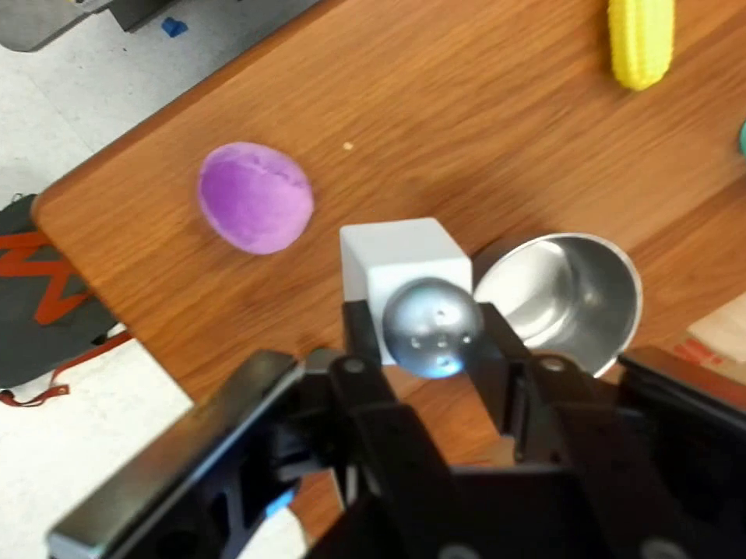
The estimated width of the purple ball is 0.065 m.
